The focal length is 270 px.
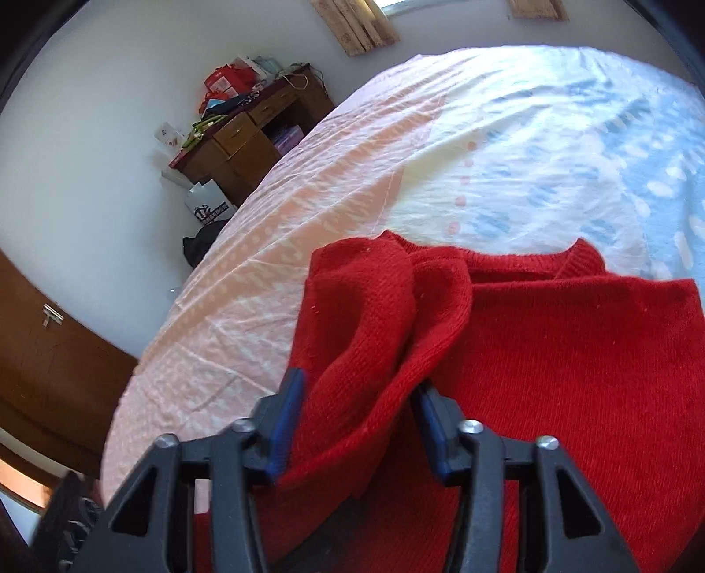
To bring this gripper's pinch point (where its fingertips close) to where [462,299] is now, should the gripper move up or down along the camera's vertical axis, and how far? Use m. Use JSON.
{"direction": "up", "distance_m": 0.038}

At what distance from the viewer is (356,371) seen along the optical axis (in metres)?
0.10

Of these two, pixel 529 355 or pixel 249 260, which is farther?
pixel 249 260

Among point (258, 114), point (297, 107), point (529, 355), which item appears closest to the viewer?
point (529, 355)

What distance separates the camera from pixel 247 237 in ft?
1.03

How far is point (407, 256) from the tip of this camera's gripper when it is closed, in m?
0.07

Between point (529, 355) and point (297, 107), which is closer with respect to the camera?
point (529, 355)

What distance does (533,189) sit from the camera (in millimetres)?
176

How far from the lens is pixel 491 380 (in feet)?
0.39

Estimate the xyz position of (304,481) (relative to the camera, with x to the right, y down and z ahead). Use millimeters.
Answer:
(-20, 68, 86)

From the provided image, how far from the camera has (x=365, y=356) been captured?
104 mm

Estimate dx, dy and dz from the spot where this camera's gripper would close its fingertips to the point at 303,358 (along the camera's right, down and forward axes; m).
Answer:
(-0.030, -0.005, 0.019)

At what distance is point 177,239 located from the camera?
1.51 m

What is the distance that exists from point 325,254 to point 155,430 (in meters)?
0.30

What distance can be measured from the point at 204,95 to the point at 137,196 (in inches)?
36.88

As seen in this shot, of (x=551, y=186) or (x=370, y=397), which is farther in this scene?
(x=551, y=186)

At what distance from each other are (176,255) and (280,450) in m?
1.90

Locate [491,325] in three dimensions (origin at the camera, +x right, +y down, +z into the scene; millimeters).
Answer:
(73, 13, 133)

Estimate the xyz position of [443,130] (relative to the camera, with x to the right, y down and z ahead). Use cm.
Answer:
(11.0, -21.5, 27.8)

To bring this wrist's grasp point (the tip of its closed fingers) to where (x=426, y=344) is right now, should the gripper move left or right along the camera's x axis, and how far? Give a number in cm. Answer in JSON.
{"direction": "right", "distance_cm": 2.8}

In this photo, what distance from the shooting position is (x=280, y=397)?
94mm

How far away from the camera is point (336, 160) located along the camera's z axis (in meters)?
0.32

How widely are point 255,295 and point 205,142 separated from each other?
1406 mm

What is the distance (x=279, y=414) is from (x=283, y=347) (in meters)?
0.13

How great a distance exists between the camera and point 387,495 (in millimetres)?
112

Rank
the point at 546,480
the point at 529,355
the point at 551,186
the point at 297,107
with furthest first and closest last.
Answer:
the point at 297,107
the point at 551,186
the point at 529,355
the point at 546,480

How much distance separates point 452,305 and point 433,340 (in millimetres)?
23
